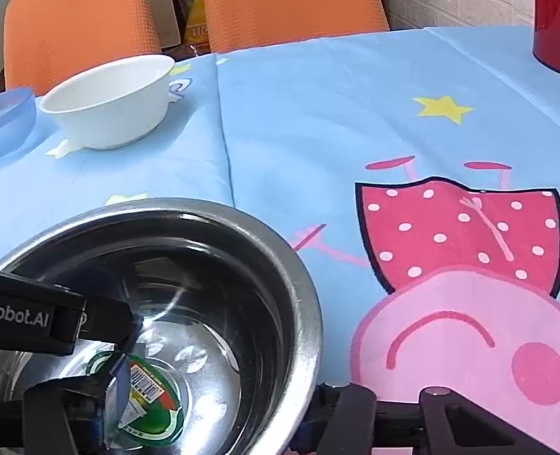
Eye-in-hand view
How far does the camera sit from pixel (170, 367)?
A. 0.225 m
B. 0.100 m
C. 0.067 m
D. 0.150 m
D

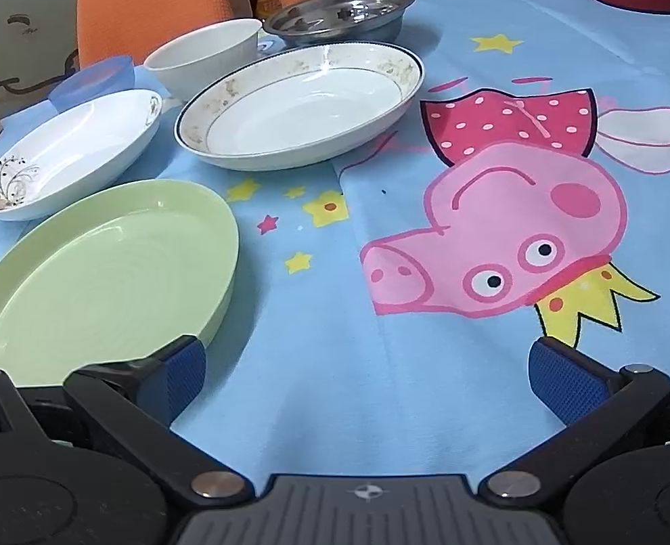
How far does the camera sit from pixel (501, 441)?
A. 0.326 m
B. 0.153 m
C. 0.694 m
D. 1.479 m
B

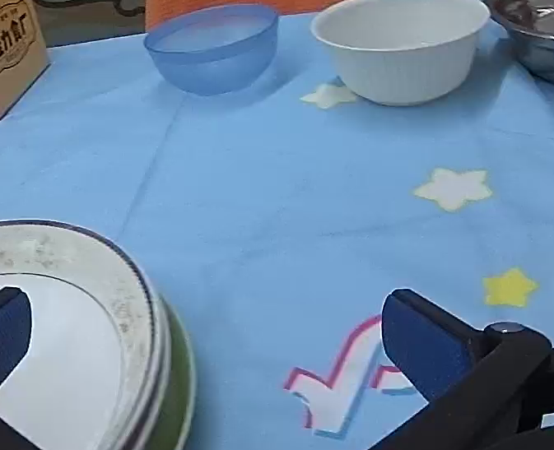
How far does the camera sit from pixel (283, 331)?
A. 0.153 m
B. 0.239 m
B

